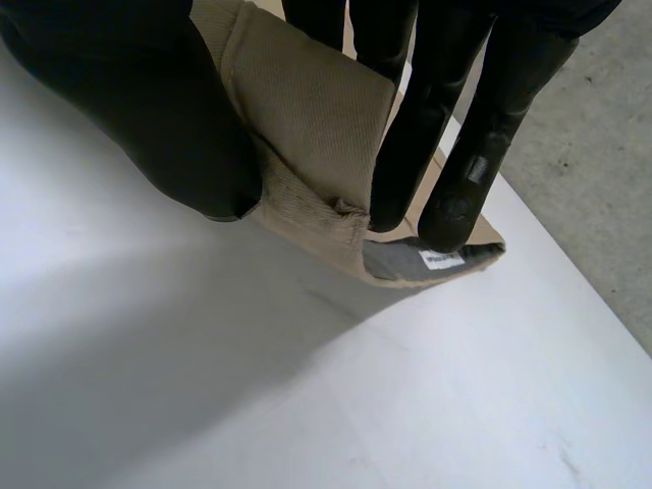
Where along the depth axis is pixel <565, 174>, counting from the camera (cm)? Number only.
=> 58.8
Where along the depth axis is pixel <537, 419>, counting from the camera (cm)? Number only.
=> 29.1
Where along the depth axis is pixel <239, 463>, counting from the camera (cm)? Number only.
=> 15.5
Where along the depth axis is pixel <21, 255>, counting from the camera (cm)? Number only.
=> 15.3
